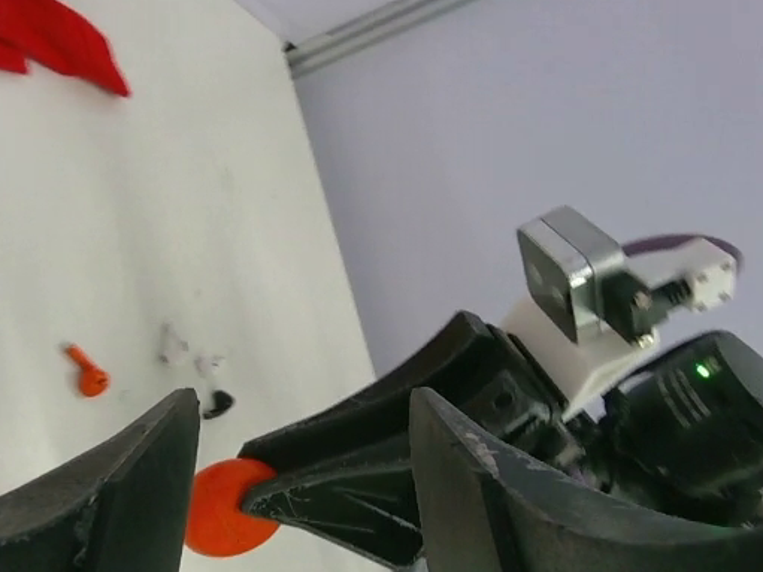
Relative to the TCP, is the black earbud at pixel (217, 403) off to the right? no
Tell me the along-axis distance from the gripper's tips to the black earbud at pixel (217, 403). I need it in centimeters. 15.1
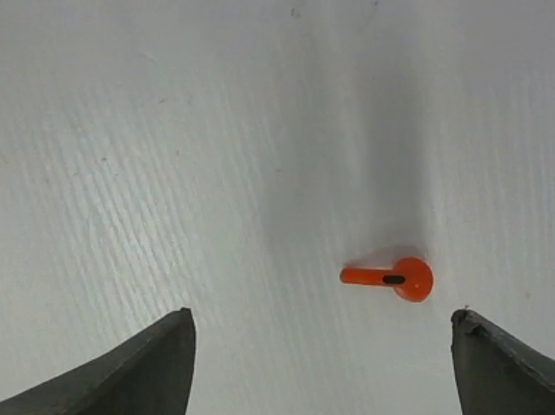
Relative to the TCP, is the orange earbud at pixel (390, 278) off to the right? yes
Tell me the along-axis distance from the gripper's tips to the orange earbud at pixel (390, 278). I need it in centimeters. 3.8
